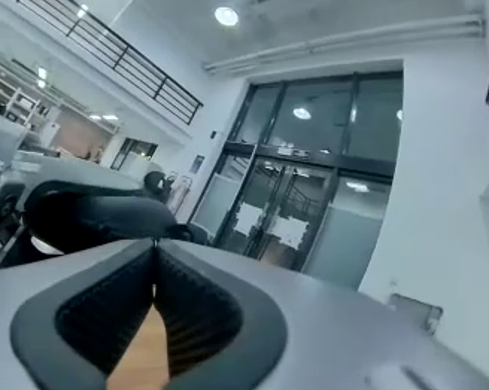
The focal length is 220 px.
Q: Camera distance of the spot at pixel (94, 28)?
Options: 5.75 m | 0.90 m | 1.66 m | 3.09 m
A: 3.09 m
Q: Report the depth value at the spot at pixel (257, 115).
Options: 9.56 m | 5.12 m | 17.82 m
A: 5.12 m
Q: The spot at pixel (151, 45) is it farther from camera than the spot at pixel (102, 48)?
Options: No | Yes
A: Yes
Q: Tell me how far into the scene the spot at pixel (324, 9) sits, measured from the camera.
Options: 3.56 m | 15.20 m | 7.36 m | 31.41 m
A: 3.56 m
